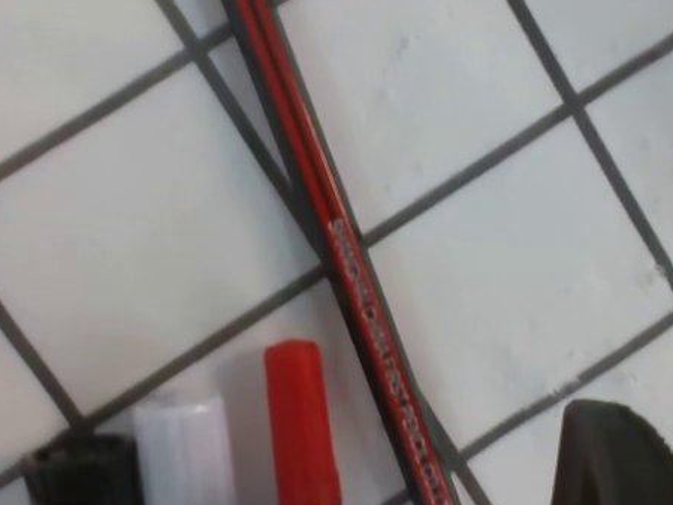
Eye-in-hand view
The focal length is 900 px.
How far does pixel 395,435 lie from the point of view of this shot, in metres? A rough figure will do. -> Roughly 0.14 metres
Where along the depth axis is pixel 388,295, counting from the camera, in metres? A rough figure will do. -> Roughly 0.15 metres
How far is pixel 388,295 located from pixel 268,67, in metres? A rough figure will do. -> Roughly 0.04 metres
